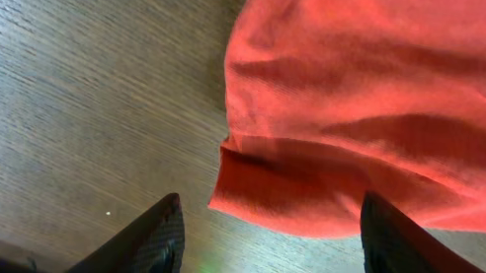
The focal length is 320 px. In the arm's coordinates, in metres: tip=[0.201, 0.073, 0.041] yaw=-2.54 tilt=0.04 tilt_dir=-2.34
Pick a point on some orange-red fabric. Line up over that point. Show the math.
Orange-red fabric: pixel (408, 56)
Going straight down, the gripper lands at: (268, 129)
Gap right in the image: about 0.058 m
Gap up in the image: about 0.030 m
Image right, in the arm's axes = (cos(yaw), sin(yaw)) = (cos(-2.54), sin(-2.54)) = (-0.824, -0.566)
Image up, in the arm's axes = (-sin(yaw), cos(yaw)) = (0.566, -0.824)
Move = gap right * image right + gap up * image up = 0.058 * (-0.824, -0.566) + 0.030 * (0.566, -0.824) = (-0.031, -0.058) m
Goal = tip + move = (0.201, 0.073) + (-0.031, -0.058) = (0.170, 0.015) m
Distance to move = sqrt((-0.031)^2 + (-0.058)^2) = 0.066 m
Lined up to begin with (within 0.02 m)? 0.066 >= 0.02, so no
